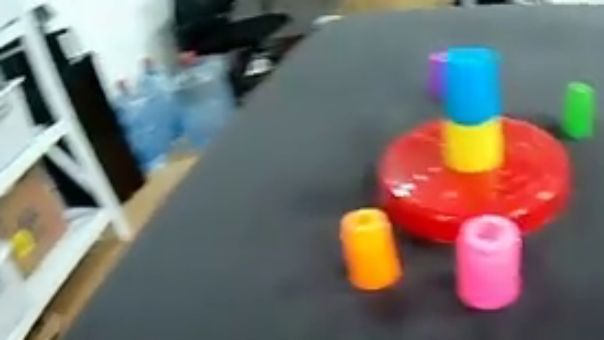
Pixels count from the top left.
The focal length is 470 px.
Camera distance of the orange cylinder @ (369,239)? No need to be exact.
=> 321 millimetres from the camera.
How long is the pink cylinder @ (490,239) physically? No need to be exact.
=> Looks like 64 millimetres.
Measured side to side, is the orange cylinder @ (369,239) larger than 70 millimetres?
=> No.
how long is the orange cylinder @ (369,239) actually, not in the image
No need to be exact.
=> Best guess, 59 millimetres.
Before I pick it up, is the pink cylinder @ (490,239) wider than 20 millimetres?
=> Yes.
How distant is the pink cylinder @ (490,239) from the orange cylinder @ (369,239)? No need to be exact.
=> Somewhere around 83 millimetres.
